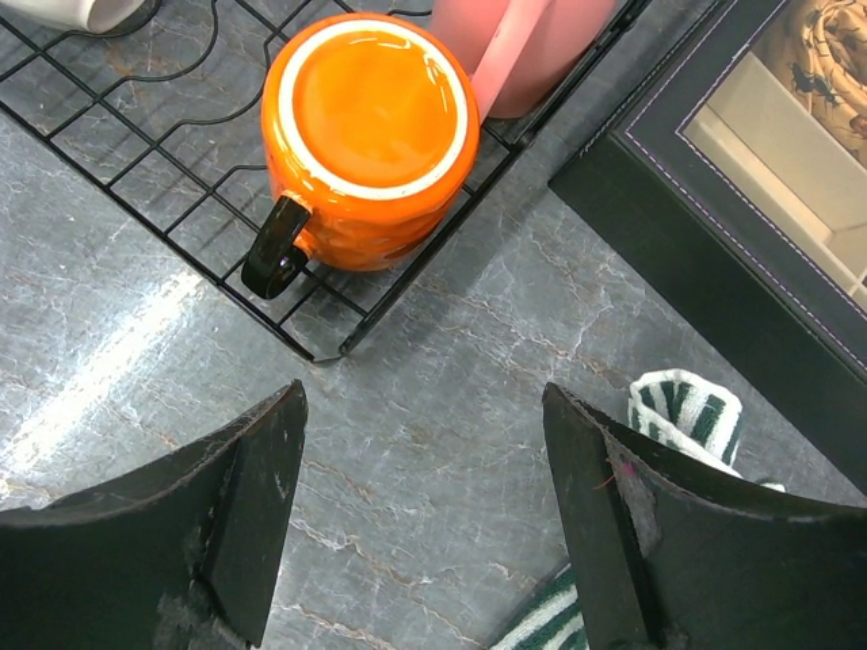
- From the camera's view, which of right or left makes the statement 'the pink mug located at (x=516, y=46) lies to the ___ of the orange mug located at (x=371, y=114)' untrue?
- Left.
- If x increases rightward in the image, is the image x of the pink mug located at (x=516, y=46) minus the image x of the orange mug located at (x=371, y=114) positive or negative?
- Positive.
